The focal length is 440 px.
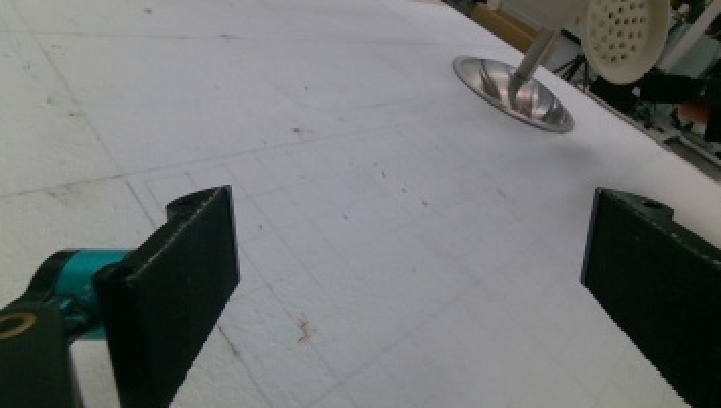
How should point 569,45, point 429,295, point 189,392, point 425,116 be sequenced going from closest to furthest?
point 189,392 → point 429,295 → point 425,116 → point 569,45

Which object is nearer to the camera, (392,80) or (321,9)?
(392,80)

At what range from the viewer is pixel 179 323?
2.88 inches

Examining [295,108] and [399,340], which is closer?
[399,340]

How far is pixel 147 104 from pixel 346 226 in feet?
0.409

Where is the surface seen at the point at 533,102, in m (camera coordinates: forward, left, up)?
(0.467, -0.186, 0.110)

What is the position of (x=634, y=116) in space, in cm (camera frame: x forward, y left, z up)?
(271.8, -173.2, 55.2)

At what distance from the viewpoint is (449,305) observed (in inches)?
8.07

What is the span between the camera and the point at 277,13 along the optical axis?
400mm

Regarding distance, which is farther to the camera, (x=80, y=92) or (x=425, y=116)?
(x=425, y=116)

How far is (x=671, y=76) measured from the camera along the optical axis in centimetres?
33.6

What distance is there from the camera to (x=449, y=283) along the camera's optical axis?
0.216 meters

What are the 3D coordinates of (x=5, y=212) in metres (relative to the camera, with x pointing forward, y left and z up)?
(0.158, 0.127, -0.003)

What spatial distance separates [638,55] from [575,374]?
1.124ft

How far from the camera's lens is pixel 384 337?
17.8 cm

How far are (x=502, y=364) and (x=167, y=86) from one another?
8.99 inches

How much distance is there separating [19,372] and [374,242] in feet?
0.576

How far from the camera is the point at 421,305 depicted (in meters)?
0.198

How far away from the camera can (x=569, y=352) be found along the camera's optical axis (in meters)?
0.211

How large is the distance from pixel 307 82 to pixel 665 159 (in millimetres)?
468

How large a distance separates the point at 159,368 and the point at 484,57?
1.866ft

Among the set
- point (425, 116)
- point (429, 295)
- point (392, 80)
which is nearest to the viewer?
point (429, 295)

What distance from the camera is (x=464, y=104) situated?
15.98 inches
